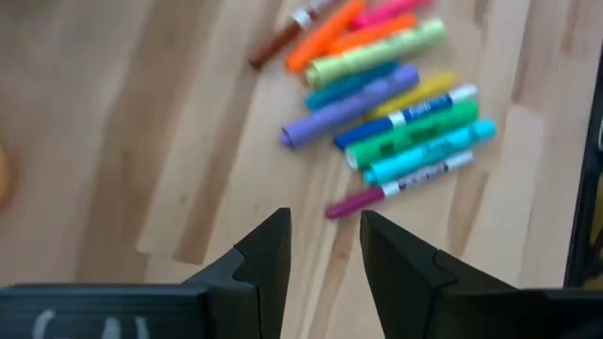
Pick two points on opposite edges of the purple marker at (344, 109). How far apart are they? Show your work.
True size ≈ 12.2 cm
Edges: (282, 142), (418, 71)
Size in pixels = √((418 − 282)² + (142 − 71)²) = 153 px
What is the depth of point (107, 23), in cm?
20.7
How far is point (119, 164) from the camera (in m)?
0.203
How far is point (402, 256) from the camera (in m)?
0.073
